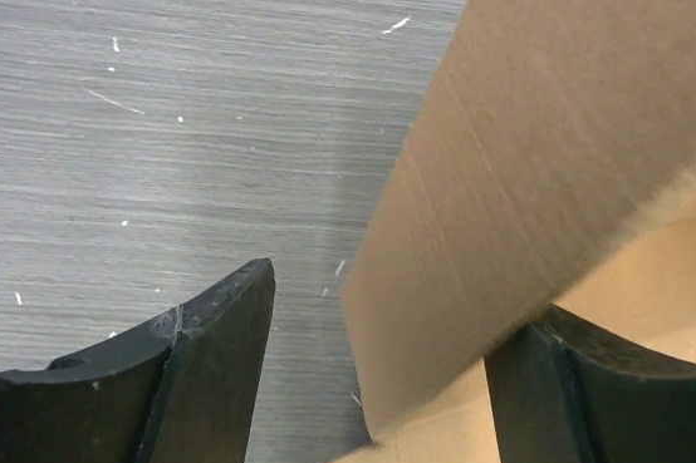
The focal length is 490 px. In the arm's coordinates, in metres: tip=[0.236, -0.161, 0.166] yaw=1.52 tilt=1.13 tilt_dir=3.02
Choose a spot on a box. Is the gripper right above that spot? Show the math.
Box: pixel (586, 166)
Spot straight below the gripper: (332, 302)
Error right in the picture ≈ 0.033 m
Error up in the picture ≈ 0.013 m
Picture right, in the arm's axes = (cos(yaw), sin(yaw)) = (cos(1.52), sin(1.52)) = (0.051, 0.999)
Picture up, in the arm's axes = (-sin(yaw), cos(yaw)) = (-0.999, 0.051)
Move = error right * picture right + error up * picture up = 0.033 * (0.051, 0.999) + 0.013 * (-0.999, 0.051) = (-0.011, 0.034) m
New position = tip + move = (0.236, -0.161) + (-0.011, 0.034) = (0.225, -0.127) m
Length of the move = sqrt((-0.011)^2 + 0.034^2) = 0.036 m
Lined up (within 0.02 m)? 0.036 >= 0.02, so no
